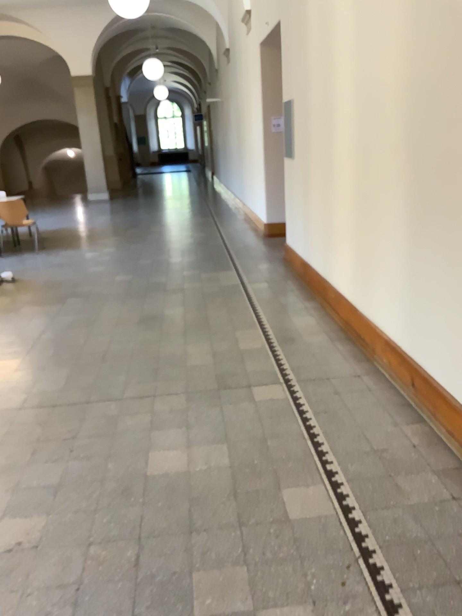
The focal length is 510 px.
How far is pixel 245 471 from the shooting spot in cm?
242

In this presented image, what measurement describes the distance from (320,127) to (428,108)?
2.01 m

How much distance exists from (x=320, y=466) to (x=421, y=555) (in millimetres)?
621

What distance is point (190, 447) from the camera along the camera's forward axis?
2637 mm

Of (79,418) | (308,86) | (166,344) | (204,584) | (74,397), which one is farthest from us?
(308,86)

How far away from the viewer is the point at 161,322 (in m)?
4.46

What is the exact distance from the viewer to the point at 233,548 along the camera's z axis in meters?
1.97

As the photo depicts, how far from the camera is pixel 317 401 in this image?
118 inches

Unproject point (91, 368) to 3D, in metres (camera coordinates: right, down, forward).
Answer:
(-0.97, 0.47, 3.62)

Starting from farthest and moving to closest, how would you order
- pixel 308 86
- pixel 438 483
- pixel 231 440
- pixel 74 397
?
pixel 308 86
pixel 74 397
pixel 231 440
pixel 438 483

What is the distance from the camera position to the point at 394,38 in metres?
2.81

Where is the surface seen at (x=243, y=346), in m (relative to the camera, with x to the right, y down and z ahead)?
(0.10, 0.34, 3.86)

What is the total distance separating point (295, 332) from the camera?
4.07m

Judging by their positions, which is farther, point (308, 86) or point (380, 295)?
point (308, 86)

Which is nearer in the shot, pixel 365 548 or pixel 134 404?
pixel 365 548

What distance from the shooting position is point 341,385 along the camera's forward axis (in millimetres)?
3162

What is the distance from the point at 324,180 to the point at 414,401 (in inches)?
87.5

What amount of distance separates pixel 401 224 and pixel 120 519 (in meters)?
2.12

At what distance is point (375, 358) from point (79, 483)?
1.99 metres

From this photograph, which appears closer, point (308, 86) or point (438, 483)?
point (438, 483)

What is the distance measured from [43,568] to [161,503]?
524 mm

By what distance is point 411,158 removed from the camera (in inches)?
107

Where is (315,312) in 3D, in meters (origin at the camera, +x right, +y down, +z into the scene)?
(0.75, 0.10, 4.50)
